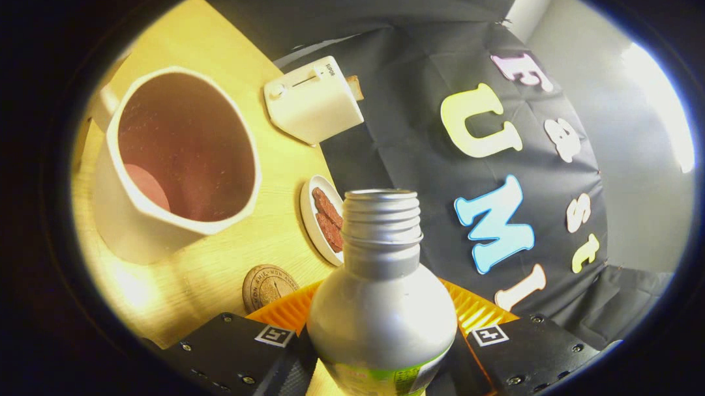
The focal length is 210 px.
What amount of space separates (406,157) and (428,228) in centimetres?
27.6

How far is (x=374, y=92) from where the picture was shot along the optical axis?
677mm

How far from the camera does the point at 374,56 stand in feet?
2.234

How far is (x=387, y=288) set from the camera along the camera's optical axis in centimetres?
7.4

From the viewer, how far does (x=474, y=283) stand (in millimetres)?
627

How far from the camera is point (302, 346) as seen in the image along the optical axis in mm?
69

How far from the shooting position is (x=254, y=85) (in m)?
0.325

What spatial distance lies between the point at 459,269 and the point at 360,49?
106.8cm

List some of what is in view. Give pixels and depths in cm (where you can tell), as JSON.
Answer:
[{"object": "wooden table", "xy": [222, 261], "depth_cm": 13.7}, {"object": "cup", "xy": [176, 155]}]

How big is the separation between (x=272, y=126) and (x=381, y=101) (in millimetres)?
472

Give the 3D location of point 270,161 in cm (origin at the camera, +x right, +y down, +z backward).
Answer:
(-12.3, -6.0, -29.6)

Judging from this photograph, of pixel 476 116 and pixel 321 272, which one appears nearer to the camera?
pixel 321 272

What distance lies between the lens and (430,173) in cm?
65.2

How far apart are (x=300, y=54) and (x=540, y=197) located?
4.036 feet

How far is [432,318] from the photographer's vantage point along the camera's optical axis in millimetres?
67

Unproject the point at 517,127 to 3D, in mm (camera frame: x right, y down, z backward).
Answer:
(641, -330, -617)
